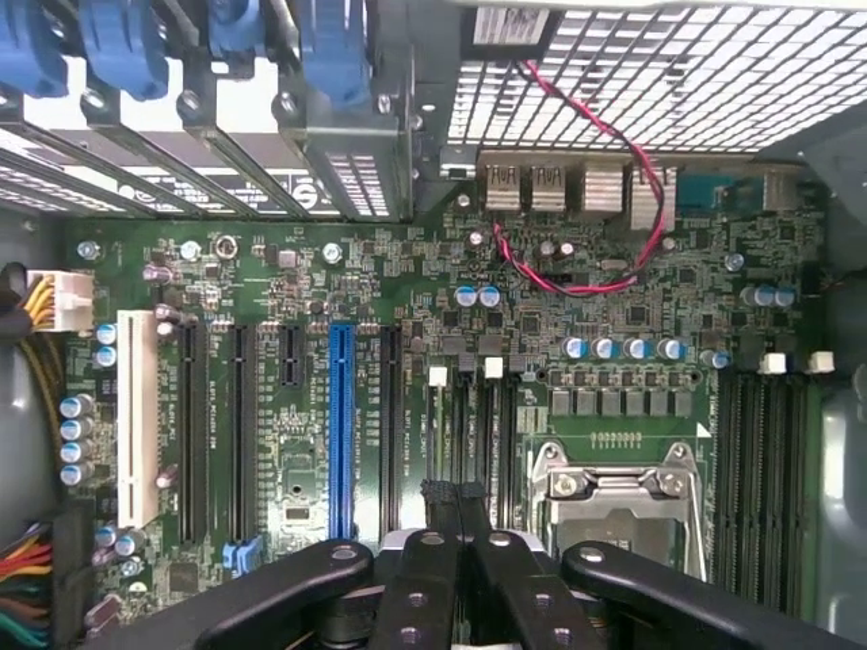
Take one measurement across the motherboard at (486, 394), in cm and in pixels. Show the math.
True span: about 30.6 cm
Edge pixels: (92, 398), (816, 392)
Span in pixels = sqrt((816 - 92)^2 + (398 - 392)^2) = 724 px
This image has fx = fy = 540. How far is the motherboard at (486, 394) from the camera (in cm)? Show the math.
Distance from the camera = focal length * true span / span in pixels = 540 * 30.6 / 724 = 22.8 cm
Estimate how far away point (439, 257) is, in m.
0.223
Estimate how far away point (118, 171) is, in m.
0.151
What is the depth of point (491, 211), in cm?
21.2
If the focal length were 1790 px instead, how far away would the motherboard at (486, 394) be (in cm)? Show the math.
Distance from the camera = focal length * true span / span in pixels = 1790 * 30.6 / 724 = 75.7 cm
